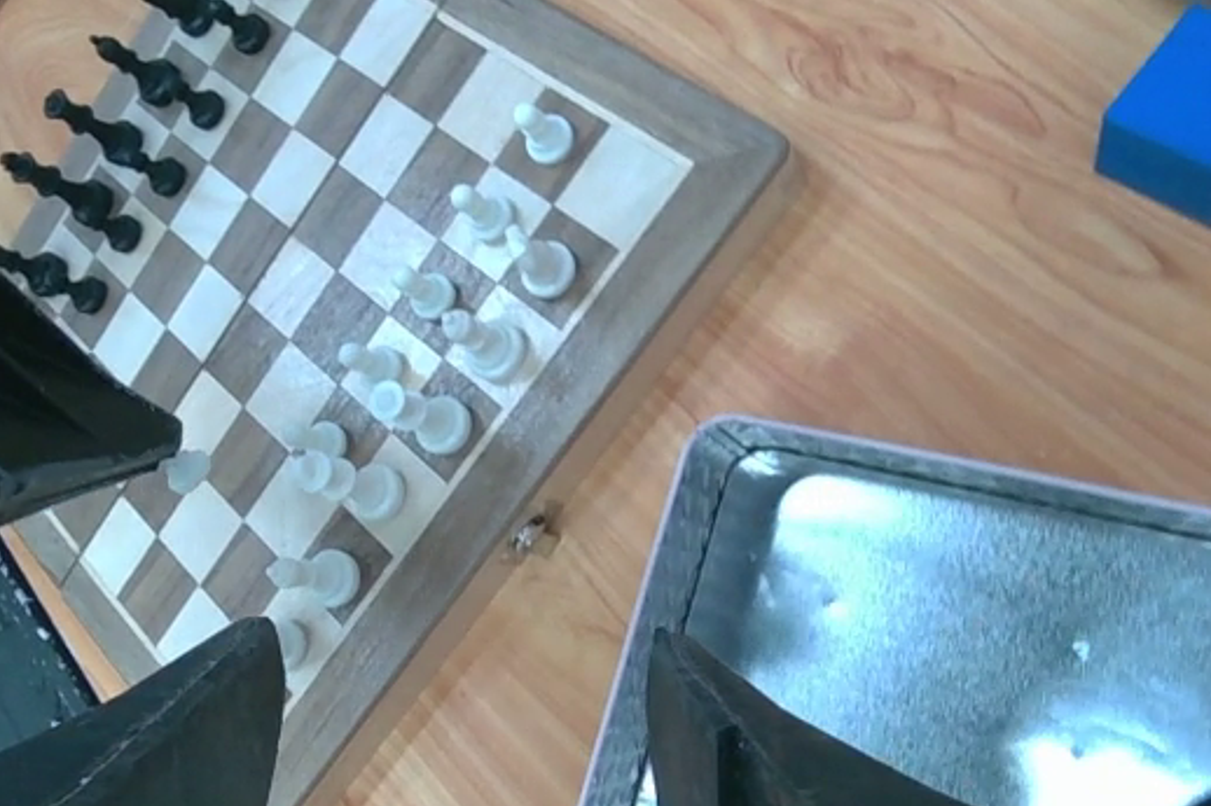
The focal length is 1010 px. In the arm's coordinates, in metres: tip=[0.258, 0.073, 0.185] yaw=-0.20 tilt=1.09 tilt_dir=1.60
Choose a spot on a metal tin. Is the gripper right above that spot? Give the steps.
Metal tin: pixel (1090, 650)
Going straight down, the gripper lands at: (725, 671)
Offset right in the image ≈ 0.097 m
Offset up in the image ≈ 0.003 m
Image right, in the arm's axes = (cos(yaw), sin(yaw)) = (cos(-0.20), sin(-0.20)) = (0.980, -0.199)
Image up, in the arm's axes = (-sin(yaw), cos(yaw)) = (0.199, 0.980)
Move = offset right × image right + offset up × image up = 0.097 × (0.980, -0.199) + 0.003 × (0.199, 0.980) = (0.096, -0.016) m
New position = tip + move = (0.258, 0.073) + (0.096, -0.016) = (0.354, 0.057) m
Distance to move = √(0.096² + (-0.016)²) = 0.097 m
Lined up (within 0.02 m)? 0.097 ≥ 0.02, so no
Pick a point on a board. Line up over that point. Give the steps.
Board: pixel (389, 78)
Going straight down, the gripper lands at: (725, 671)
Offset right in the image ≈ -0.107 m
Offset up in the image ≈ 0.214 m
Image right, in the arm's axes = (cos(yaw), sin(yaw)) = (cos(-0.20), sin(-0.20)) = (0.980, -0.199)
Image up, in the arm's axes = (-sin(yaw), cos(yaw)) = (0.199, 0.980)
Move = offset right × image right + offset up × image up = -0.107 × (0.980, -0.199) + 0.214 × (0.199, 0.980) = (-0.062, 0.231) m
New position = tip + move = (0.258, 0.073) + (-0.062, 0.231) = (0.196, 0.304) m
Distance to move = √((-0.062)² + 0.231²) = 0.239 m
Lined up already (within 0.02 m)? 0.239 ≥ 0.02, so no
